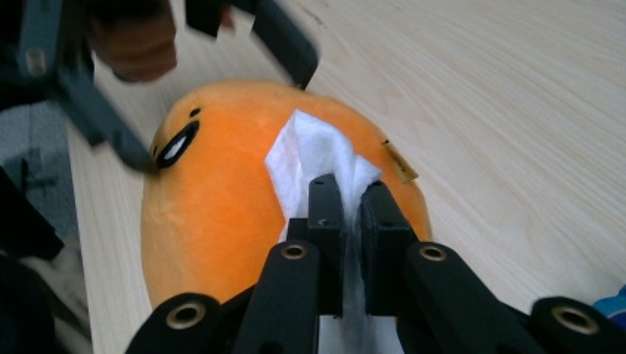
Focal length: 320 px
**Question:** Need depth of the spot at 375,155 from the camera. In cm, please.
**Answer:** Estimated at 10.8 cm.

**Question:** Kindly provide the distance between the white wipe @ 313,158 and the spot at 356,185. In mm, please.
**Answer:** I'd say 15 mm.

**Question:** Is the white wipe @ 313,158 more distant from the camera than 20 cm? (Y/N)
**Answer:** N

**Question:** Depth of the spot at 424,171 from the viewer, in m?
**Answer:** I'd say 0.219 m.

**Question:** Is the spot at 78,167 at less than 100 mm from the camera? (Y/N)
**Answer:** N

